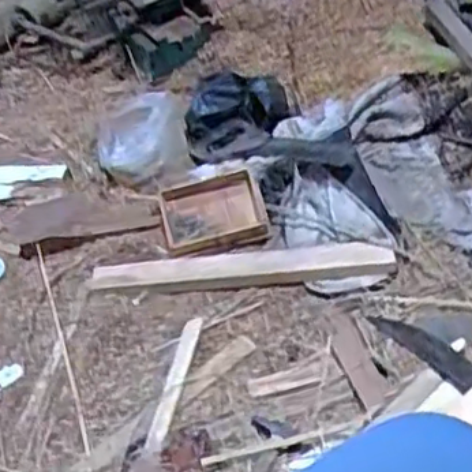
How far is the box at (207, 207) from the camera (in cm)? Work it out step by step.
Edges: (161, 227), (264, 202)
True span ~ 16.6 cm
Span in the image = sqrt((264 - 161)**2 + (227 - 202)**2) = 106 px
Focal length ~ 810 px
Depth = focal length * true span / span in the image = 810 * 16.6 / 106 = 126.8 cm
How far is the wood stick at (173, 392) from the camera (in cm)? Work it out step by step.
Edges: (196, 317), (151, 452)
True span ~ 19.7 cm
Span in the image = sqrt((196 - 151)**2 + (452 - 317)**2) = 142 px
Depth = focal length * true span / span in the image = 810 * 19.7 / 142 = 112.4 cm
